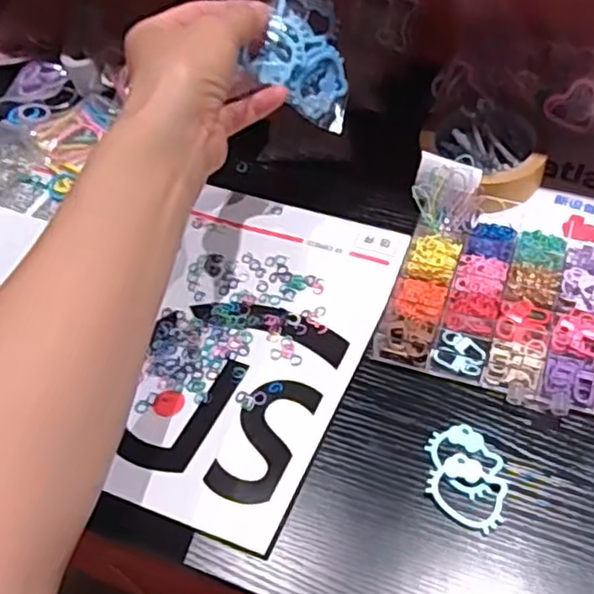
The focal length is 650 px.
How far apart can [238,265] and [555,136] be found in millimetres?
269

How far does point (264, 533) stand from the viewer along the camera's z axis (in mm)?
340

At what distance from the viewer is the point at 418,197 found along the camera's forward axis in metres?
0.450

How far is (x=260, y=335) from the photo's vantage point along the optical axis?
1.394ft

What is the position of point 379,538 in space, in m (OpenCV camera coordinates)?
(0.044, 0.130, 0.338)

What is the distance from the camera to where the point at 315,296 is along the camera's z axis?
440 mm

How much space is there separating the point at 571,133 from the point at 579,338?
19.6cm

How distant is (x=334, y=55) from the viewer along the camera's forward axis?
44.0 cm

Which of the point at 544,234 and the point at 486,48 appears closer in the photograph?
the point at 544,234

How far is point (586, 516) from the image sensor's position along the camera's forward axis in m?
0.329

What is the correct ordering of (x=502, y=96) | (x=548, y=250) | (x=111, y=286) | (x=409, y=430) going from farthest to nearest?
1. (x=502, y=96)
2. (x=548, y=250)
3. (x=409, y=430)
4. (x=111, y=286)

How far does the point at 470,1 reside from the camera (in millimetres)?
514

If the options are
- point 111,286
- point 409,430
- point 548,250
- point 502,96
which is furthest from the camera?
point 502,96

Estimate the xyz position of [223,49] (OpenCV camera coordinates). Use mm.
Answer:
(-37, -130, 359)

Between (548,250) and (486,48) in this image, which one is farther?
(486,48)

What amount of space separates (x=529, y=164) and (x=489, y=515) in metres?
0.255

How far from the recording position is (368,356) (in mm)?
405

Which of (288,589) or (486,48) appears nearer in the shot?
(288,589)

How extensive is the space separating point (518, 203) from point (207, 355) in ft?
0.823

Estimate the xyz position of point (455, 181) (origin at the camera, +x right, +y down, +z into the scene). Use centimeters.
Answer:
(10.9, -7.9, 44.3)

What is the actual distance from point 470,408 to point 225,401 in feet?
0.485

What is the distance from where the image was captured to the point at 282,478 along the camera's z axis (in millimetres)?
358

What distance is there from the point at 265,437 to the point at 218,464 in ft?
0.099
